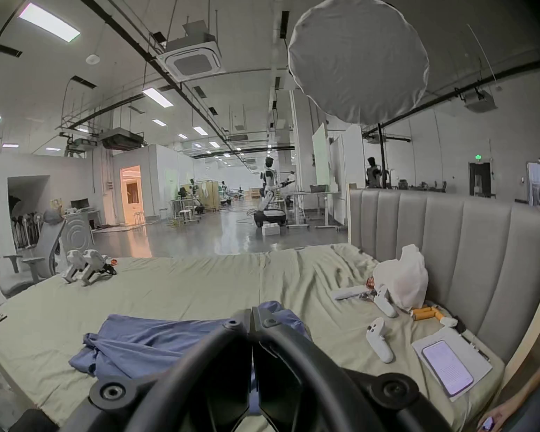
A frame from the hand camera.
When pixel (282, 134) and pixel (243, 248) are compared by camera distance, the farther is pixel (282, 134).
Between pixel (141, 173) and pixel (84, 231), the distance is 16.9 ft.
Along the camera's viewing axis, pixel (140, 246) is 11.3 ft out.
